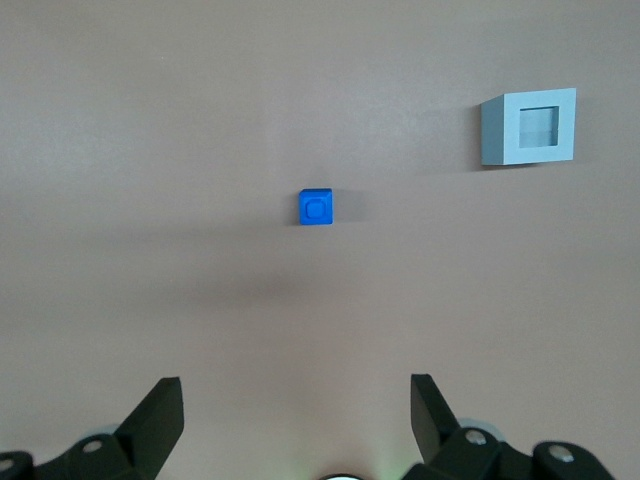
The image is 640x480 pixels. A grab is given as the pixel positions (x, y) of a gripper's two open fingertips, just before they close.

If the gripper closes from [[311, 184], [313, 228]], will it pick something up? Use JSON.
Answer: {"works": true}

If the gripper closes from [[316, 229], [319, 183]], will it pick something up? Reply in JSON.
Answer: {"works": true}

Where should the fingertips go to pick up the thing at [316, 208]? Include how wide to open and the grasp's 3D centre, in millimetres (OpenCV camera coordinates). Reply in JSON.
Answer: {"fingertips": [[293, 206], [339, 206]], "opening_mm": 67, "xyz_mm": [-11, -49, 554]}

